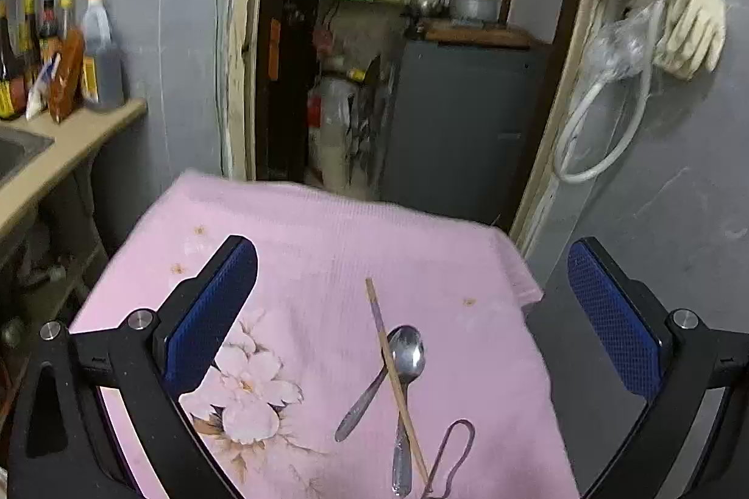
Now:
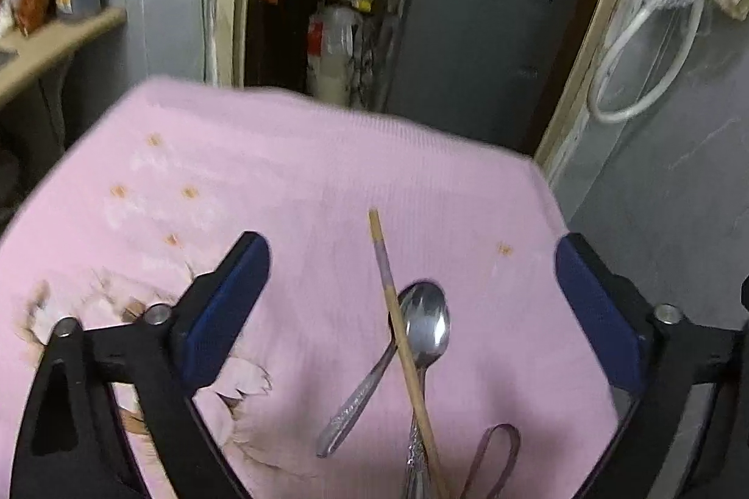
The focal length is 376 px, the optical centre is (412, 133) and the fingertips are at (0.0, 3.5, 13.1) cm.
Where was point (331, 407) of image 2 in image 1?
[344, 410]
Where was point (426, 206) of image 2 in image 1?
[409, 272]
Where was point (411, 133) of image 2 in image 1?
[398, 215]
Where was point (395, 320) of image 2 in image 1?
[386, 352]
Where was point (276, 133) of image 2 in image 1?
[293, 222]
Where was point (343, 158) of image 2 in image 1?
[345, 240]
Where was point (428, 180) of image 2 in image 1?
[411, 252]
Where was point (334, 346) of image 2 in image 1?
[344, 371]
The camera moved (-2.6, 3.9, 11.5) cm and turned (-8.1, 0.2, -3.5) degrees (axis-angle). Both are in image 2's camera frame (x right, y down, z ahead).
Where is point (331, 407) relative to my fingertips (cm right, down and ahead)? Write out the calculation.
In image 1: (344, 410)
Lens distortion: too large to triangulate
Depth ≈ 16.7 cm
Right of the camera ≈ -4.6 cm
Down from the camera ≈ 15.5 cm
From the fingertips = (right, down, depth) − fingertips = (-4.6, 15.5, 16.7) − (0.0, 3.5, 13.1) = (-4.6, 12.0, 3.6) cm
Would the fingertips close on that exact spot? no
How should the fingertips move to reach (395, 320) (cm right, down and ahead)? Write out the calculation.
In image 1: (386, 352)
Lens distortion: too large to triangulate
Depth ≈ 21.7 cm
Right of the camera ≈ -1.1 cm
Down from the camera ≈ 11.9 cm
From the fingertips = (right, down, depth) − fingertips = (-1.1, 11.9, 21.7) − (0.0, 3.5, 13.1) = (-1.1, 8.4, 8.6) cm
Would the fingertips close on that exact spot? no
